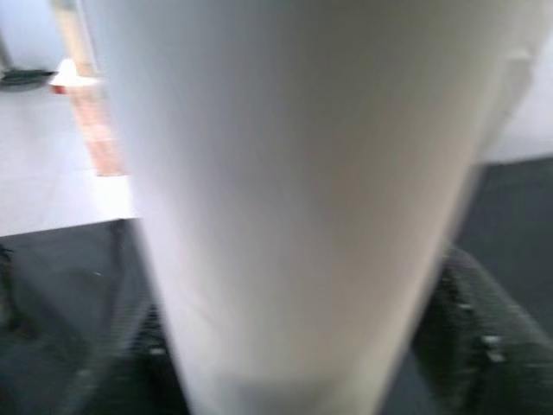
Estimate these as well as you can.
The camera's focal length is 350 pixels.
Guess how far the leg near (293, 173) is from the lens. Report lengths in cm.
The camera is 4.4 centimeters from the leg near (293, 173).
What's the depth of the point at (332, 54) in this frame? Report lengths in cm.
The depth is 3.8 centimeters.
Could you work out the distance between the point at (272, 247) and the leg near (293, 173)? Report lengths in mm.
~12 millimeters
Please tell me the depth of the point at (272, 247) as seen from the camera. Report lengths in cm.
It's about 5.0 centimeters away.
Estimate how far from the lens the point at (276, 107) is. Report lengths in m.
Somewhere near 0.040 meters.
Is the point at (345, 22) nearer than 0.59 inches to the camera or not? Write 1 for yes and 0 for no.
0
